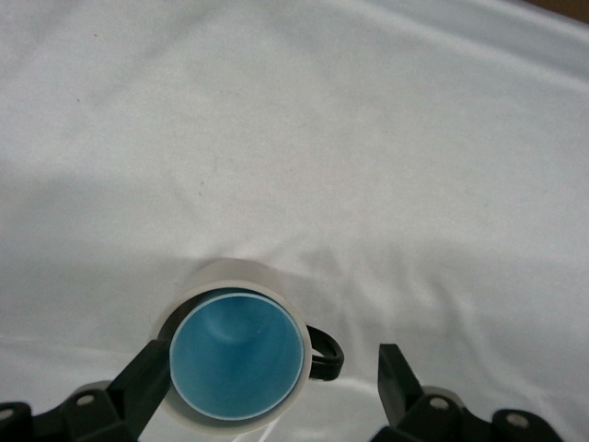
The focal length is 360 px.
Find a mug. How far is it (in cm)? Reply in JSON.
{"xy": [242, 345], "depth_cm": 25.6}
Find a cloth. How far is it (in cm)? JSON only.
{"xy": [385, 151], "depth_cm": 29.2}
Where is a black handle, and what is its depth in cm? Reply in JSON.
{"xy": [326, 367], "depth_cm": 25.3}
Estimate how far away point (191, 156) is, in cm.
27.0
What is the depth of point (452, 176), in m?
0.30
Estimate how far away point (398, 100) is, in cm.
28.9
